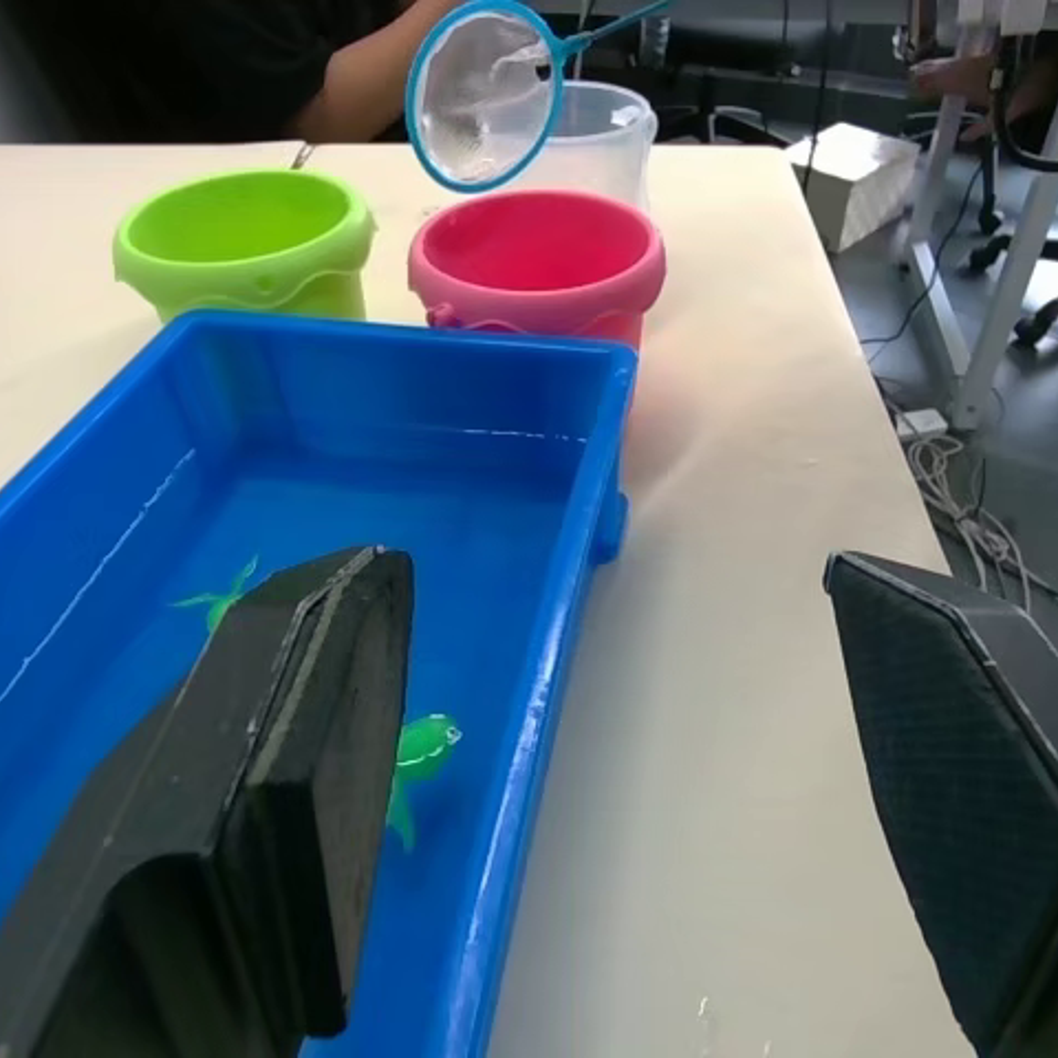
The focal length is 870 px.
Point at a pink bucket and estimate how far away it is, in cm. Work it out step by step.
Location: (569, 241)
Edges: (410, 248), (664, 275)
Size in the image = sqrt((664 - 410)^2 + (275 - 248)^2) = 255 px
Real size: about 10.2 cm
Distance from the camera = focal length * real size / size in the image = 870 * 10.2 / 255 = 34.8 cm
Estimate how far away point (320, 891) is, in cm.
6.1
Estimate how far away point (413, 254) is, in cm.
34.4
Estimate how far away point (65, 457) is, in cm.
26.4
